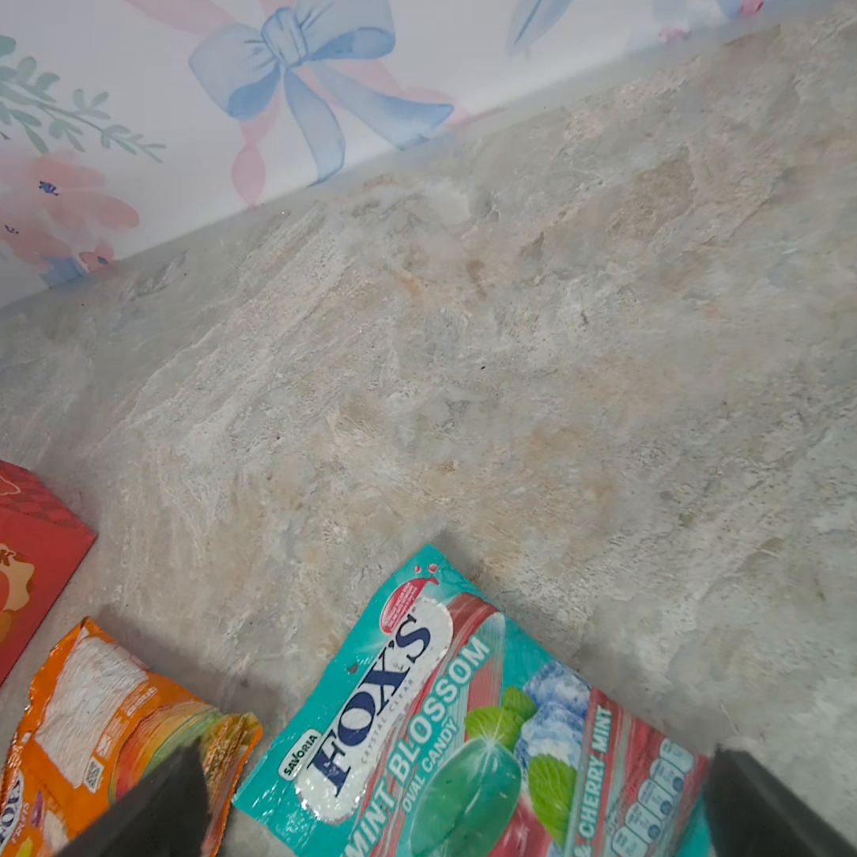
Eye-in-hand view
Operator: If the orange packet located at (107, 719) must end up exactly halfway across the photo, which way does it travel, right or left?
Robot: Right
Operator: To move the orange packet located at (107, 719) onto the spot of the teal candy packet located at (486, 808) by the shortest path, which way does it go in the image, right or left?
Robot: Right
